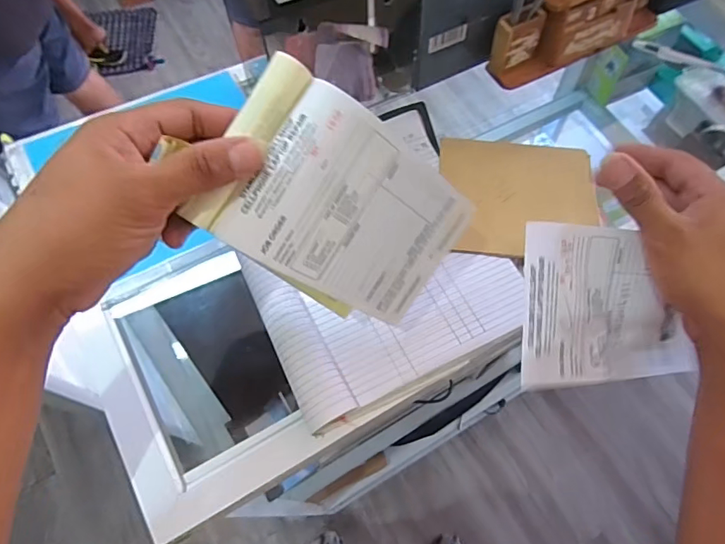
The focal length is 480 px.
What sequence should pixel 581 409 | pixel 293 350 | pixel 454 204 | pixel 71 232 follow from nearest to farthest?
pixel 71 232 → pixel 454 204 → pixel 293 350 → pixel 581 409

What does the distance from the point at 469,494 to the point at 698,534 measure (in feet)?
3.504

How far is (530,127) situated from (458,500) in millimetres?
968

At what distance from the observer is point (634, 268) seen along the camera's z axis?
31.6 centimetres

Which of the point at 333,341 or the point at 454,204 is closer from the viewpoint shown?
the point at 454,204

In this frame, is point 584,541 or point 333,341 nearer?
point 333,341

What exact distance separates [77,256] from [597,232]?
11.57 inches

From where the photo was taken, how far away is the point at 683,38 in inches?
28.78

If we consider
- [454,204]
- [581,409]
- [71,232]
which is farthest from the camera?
[581,409]

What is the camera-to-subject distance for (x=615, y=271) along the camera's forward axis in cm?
31.5

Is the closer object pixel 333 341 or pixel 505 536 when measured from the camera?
pixel 333 341

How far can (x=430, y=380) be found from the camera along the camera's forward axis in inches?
15.19

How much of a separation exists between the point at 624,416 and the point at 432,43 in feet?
4.124

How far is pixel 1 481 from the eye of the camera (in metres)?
0.272

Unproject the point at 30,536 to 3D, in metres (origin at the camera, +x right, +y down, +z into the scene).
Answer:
(-0.834, 0.675, 1.285)

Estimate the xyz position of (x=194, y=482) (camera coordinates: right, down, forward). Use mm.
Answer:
(-123, 157, 366)

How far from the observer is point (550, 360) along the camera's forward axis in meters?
0.300

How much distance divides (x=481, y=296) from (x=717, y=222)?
18.2 centimetres

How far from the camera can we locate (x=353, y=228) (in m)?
0.302

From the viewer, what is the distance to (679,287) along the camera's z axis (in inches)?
11.27

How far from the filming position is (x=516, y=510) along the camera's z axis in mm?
1242

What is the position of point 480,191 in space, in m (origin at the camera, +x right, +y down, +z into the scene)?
(0.117, -0.078, 0.466)
